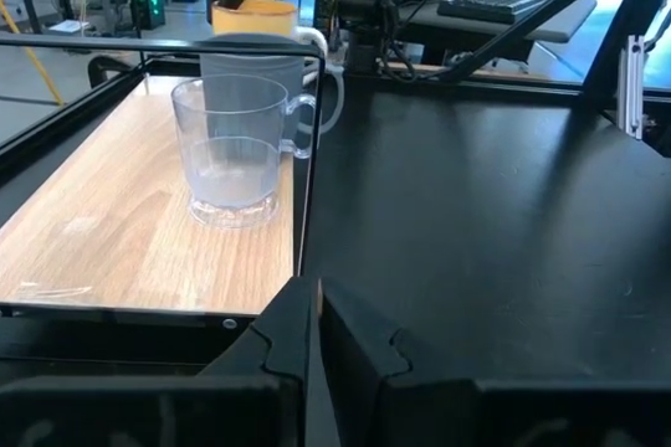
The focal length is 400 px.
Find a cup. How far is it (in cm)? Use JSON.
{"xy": [231, 128], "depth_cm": 23.9}
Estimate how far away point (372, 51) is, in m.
0.662
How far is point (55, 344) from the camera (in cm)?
25.0
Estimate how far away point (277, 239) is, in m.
0.255
